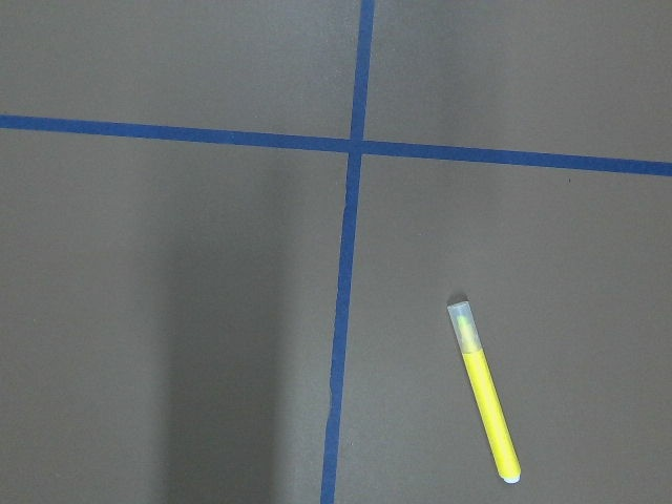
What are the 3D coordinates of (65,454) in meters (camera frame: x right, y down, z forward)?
(-0.205, 0.155, 0.366)

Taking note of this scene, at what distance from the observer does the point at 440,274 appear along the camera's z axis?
14.21 inches

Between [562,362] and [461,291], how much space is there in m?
0.091

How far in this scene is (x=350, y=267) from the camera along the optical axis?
1.189 feet

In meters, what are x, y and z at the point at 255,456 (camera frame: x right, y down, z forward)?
(-0.060, 0.155, 0.363)

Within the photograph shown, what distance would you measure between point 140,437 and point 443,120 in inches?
12.99

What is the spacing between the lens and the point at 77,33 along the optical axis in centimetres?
36.8

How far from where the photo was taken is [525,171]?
360 mm

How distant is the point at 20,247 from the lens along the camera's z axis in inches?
14.49

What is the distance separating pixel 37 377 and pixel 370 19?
37.0 centimetres

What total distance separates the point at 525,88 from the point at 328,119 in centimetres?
14.9

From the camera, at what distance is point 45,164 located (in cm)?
36.8

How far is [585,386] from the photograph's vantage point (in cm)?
35.8

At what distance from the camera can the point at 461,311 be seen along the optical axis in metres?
0.355

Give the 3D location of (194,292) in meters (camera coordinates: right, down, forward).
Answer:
(-0.107, 0.032, 0.365)

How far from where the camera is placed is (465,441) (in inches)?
14.18

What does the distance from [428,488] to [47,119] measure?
401 mm

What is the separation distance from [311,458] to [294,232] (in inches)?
6.67
